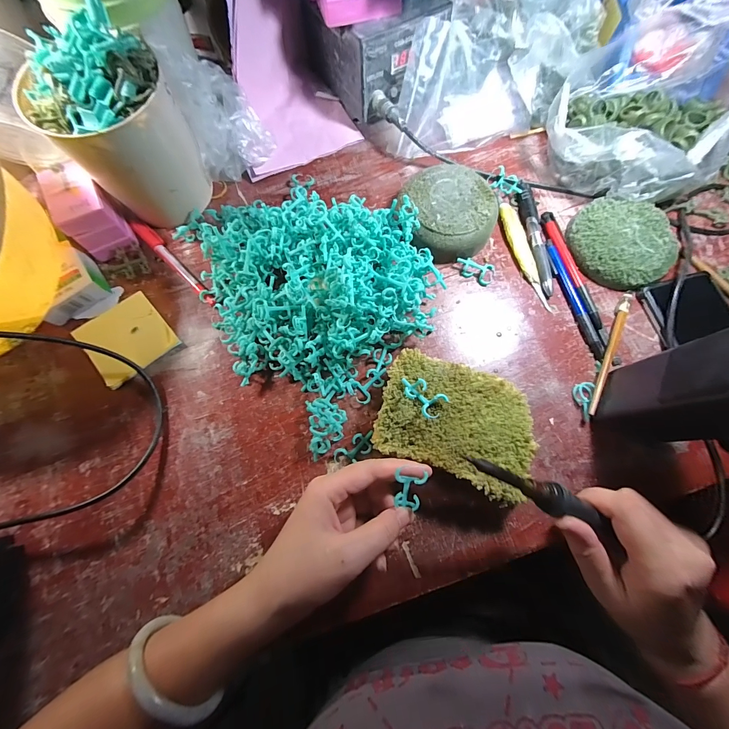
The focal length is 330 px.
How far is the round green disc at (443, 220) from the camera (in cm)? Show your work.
Edge pixels: (447, 164), (447, 263)
True span parallel to the image plane ≈ 10.5 cm
Span in the image = 263 − 164 = 99 px
Distance = focal length × true span ÷ span in the image = 330 × 10.5 ÷ 99 = 35.0 cm
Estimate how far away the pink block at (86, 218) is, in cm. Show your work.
Edge pixels: (44, 169), (113, 256)
True span parallel to the image plane ≈ 11.4 cm
Span in the image = √((113 − 44)² + (256 − 169)²) = 111 px
Distance = focal length × true span ÷ span in the image = 330 × 11.4 ÷ 111 = 33.9 cm
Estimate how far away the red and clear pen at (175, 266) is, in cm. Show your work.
Edge pixels: (132, 220), (215, 302)
True span parallel to the image plane ≈ 12.4 cm
Span in the image = √((215 − 132)² + (302 − 220)²) = 117 px
Distance = focal length × true span ÷ span in the image = 330 × 12.4 ÷ 117 = 35.0 cm
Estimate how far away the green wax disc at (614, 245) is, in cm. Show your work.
Edge pixels: (567, 244), (679, 244)
True span parallel to the image plane ≈ 11.9 cm
Span in the image = 679 − 567 = 112 px
Distance = focal length × true span ÷ span in the image = 330 × 11.9 ÷ 112 = 35.1 cm
